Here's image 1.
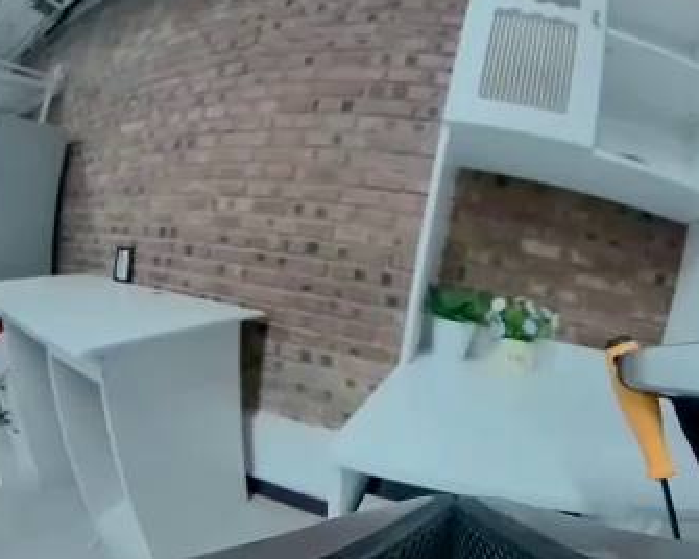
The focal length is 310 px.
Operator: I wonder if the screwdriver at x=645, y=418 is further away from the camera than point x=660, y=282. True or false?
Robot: false
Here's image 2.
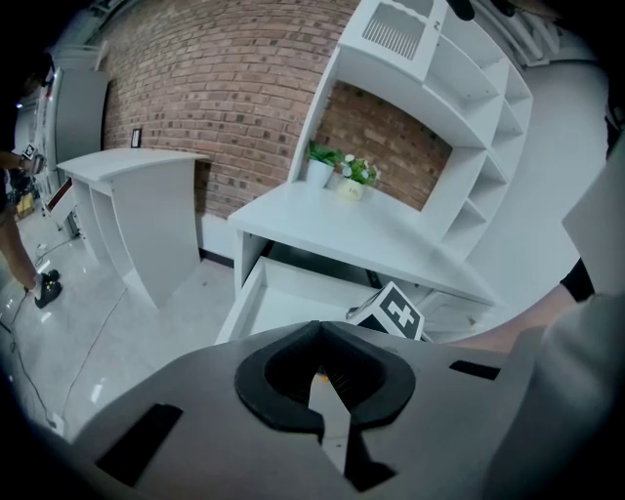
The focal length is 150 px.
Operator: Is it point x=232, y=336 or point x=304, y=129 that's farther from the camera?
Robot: point x=304, y=129
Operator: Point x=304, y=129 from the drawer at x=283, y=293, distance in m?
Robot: 0.486
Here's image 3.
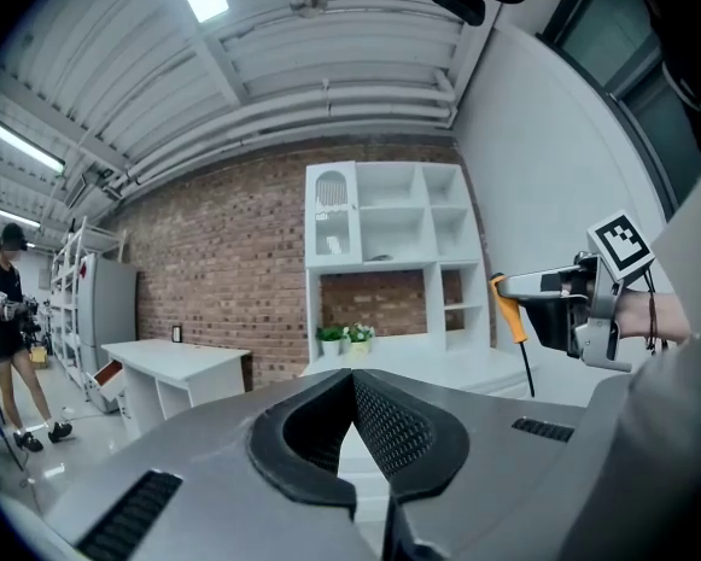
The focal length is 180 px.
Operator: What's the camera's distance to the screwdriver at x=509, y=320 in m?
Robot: 0.197
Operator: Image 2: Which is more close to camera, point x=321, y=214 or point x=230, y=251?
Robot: point x=321, y=214
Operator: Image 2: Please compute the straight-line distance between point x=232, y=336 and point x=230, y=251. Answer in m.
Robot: 0.933
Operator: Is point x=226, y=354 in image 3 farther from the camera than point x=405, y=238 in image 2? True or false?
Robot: true
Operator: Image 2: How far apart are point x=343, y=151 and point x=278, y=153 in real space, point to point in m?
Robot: 0.333
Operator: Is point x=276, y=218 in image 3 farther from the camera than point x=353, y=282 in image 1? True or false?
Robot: true
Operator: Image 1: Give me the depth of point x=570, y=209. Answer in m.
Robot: 0.768
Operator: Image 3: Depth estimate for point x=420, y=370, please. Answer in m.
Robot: 0.697
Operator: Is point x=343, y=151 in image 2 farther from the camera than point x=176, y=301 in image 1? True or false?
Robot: false
